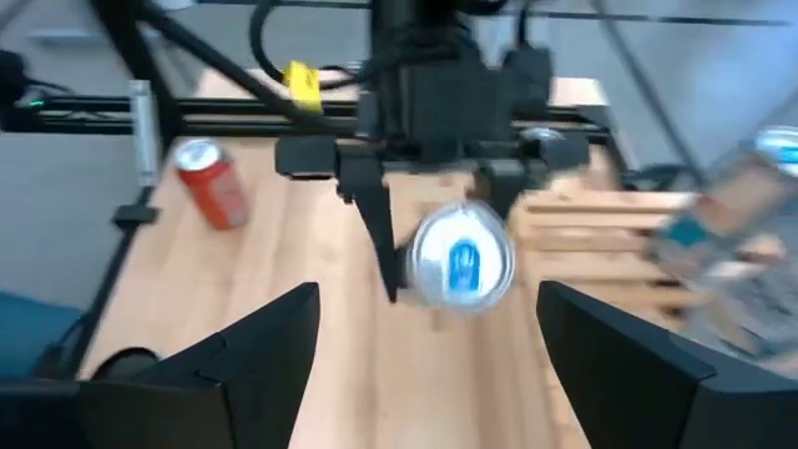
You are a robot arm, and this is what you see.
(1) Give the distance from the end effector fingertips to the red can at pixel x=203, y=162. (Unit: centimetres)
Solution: 44.7
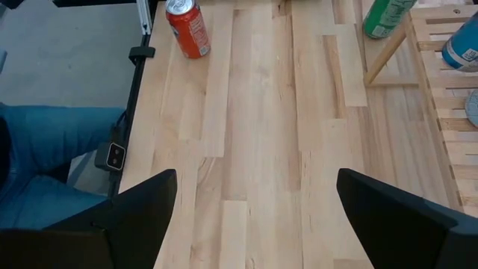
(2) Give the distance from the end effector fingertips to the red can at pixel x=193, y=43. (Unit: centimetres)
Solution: 44.7
